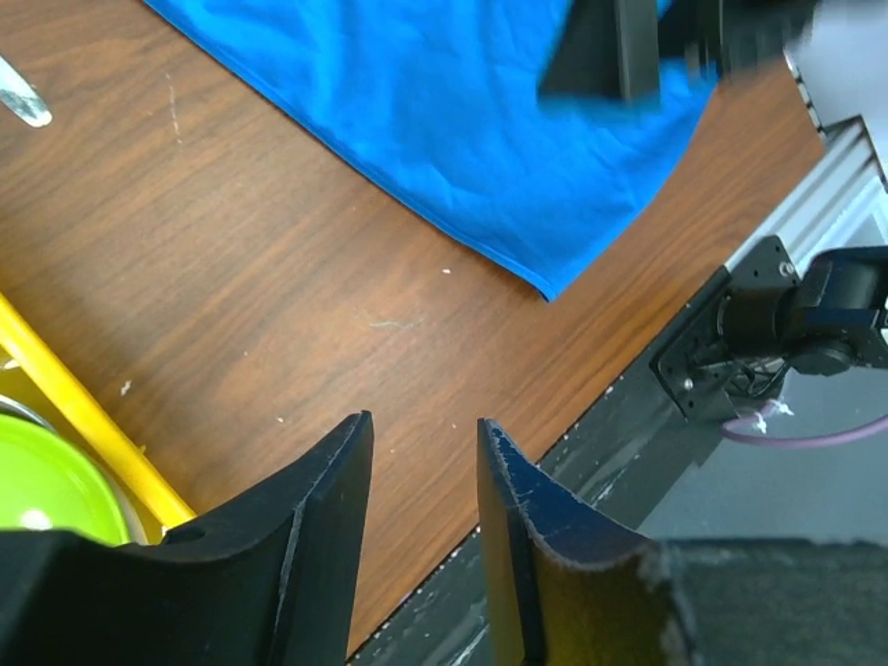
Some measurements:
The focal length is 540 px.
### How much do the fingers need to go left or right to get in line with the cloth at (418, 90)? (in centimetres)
Approximately 1.4 centimeters to the left.

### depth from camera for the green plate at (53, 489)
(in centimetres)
Approximately 23.3 centimeters.

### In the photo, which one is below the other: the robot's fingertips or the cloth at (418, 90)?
The robot's fingertips appear below the cloth at (418, 90) in the photo.

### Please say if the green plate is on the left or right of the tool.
The green plate? left.

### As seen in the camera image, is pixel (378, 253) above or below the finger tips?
In the camera image, pixel (378, 253) is above the finger tips.

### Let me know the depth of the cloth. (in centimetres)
37.8 centimeters from the camera.

